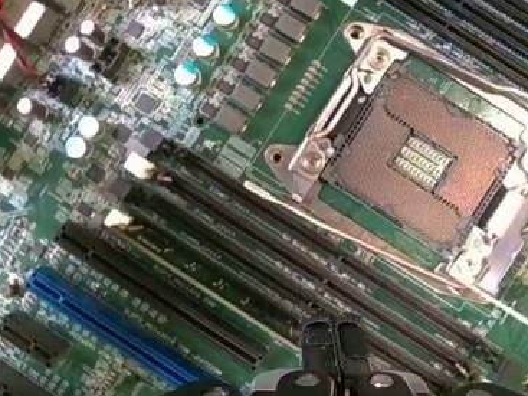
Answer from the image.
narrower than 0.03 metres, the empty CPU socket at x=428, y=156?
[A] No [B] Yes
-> [A]
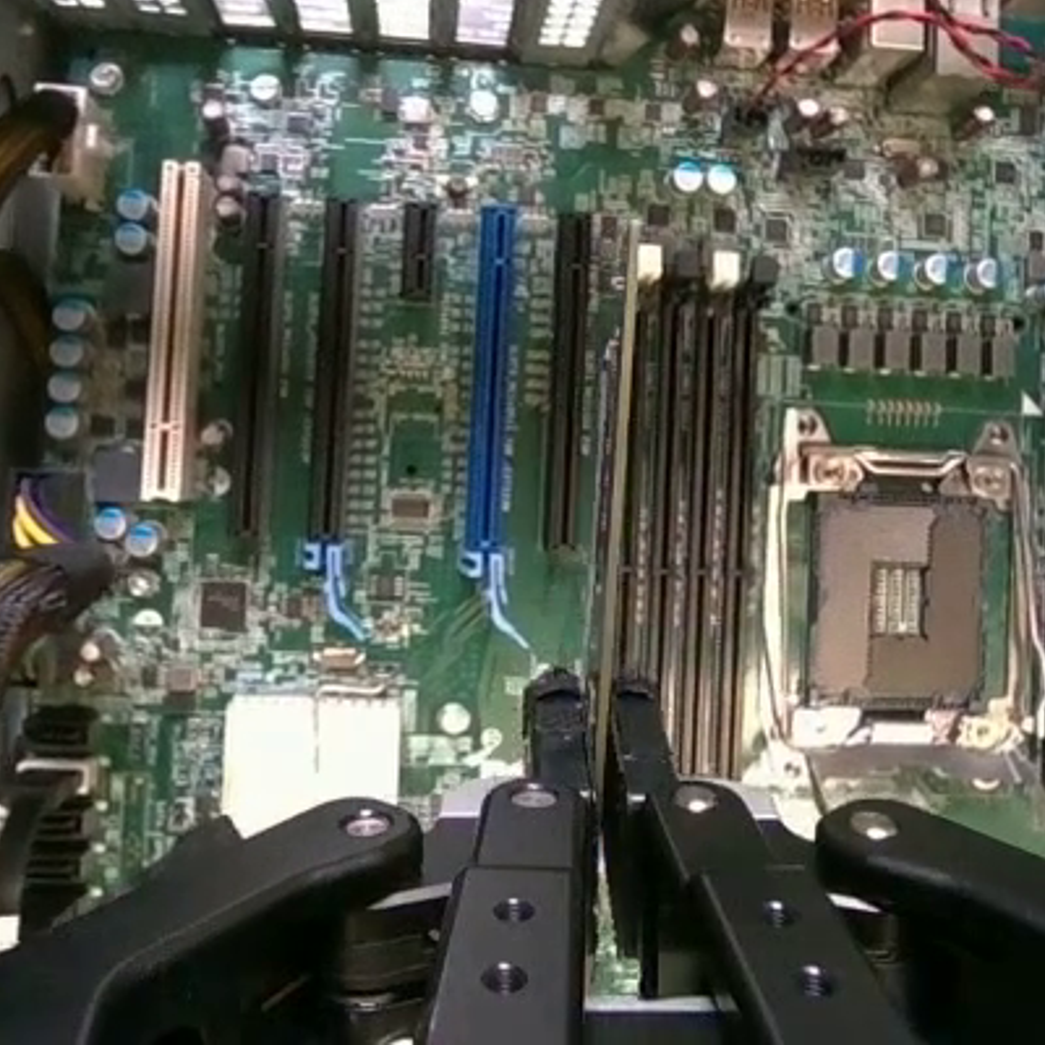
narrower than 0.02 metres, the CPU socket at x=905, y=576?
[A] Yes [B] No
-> [B]
